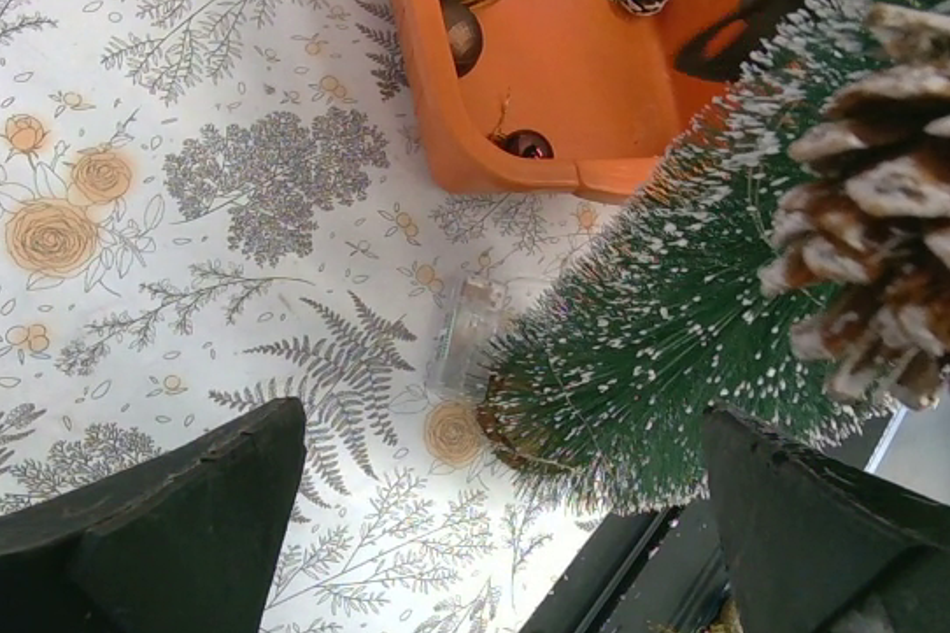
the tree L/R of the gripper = right
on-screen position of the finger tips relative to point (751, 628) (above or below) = above
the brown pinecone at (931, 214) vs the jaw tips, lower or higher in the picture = higher
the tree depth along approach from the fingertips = 0.049 metres
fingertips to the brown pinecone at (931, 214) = 0.089 metres
